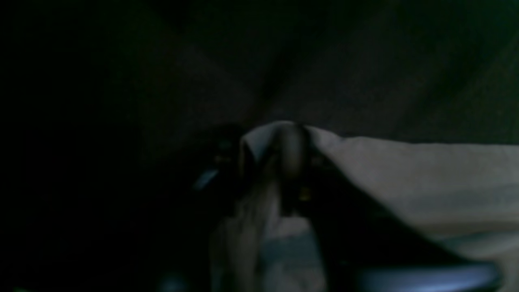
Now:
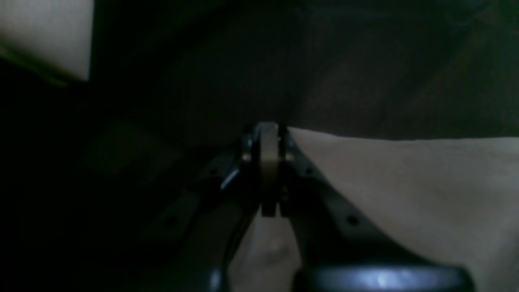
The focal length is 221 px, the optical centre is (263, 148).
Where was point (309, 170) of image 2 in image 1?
on the gripper
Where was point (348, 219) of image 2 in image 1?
on the gripper
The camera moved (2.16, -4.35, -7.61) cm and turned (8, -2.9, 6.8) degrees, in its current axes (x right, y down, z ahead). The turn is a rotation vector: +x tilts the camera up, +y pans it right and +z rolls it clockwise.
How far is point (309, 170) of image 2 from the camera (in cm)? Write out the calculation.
Same point in image 1: it moves with the camera, so can't triangulate
Depth ≈ 8.4 cm
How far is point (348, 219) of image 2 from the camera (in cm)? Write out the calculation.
Same point in image 1: it moves with the camera, so can't triangulate
Depth ≈ 6.3 cm
